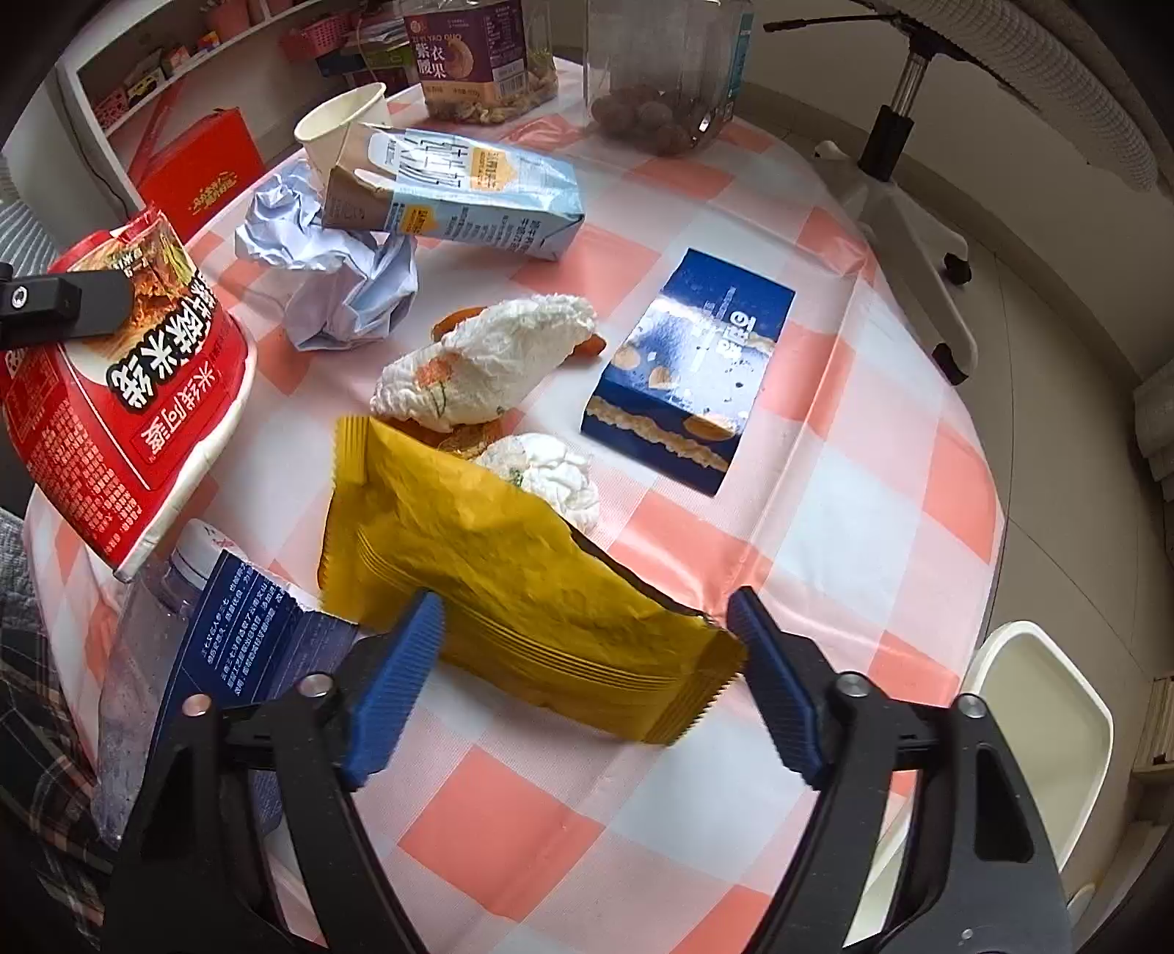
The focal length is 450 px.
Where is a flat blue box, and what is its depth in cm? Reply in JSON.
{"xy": [690, 368], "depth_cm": 16.7}
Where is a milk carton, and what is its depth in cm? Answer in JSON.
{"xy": [470, 195], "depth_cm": 16.8}
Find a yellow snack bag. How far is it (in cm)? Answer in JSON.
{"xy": [507, 580], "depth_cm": 10.9}
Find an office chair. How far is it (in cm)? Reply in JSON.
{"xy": [886, 144], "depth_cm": 38.2}
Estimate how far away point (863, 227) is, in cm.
49.6
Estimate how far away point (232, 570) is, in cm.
10.1
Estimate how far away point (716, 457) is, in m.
0.16
